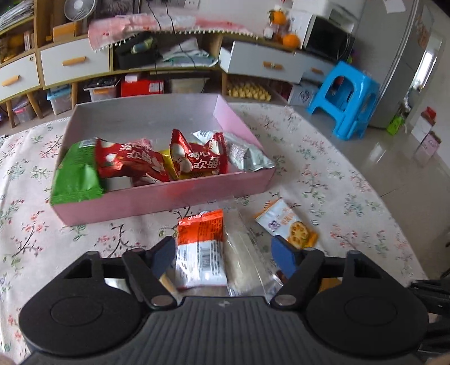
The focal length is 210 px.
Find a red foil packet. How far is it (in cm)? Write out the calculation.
Location: (189, 157)
Edges: (170, 153), (226, 150)
Size in pixels = sqrt((226 - 170)^2 + (153 - 150)^2) = 56 px
Actual size ≈ 5.9 cm
Depth = focal length * actual size / size in pixels = 210 * 5.9 / 56 = 22.1 cm
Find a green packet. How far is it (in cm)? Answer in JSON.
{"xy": [75, 180], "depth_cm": 14.8}
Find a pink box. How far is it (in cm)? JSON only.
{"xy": [124, 119], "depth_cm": 29.7}
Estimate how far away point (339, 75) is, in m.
1.006
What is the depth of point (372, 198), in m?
0.302
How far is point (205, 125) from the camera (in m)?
0.337
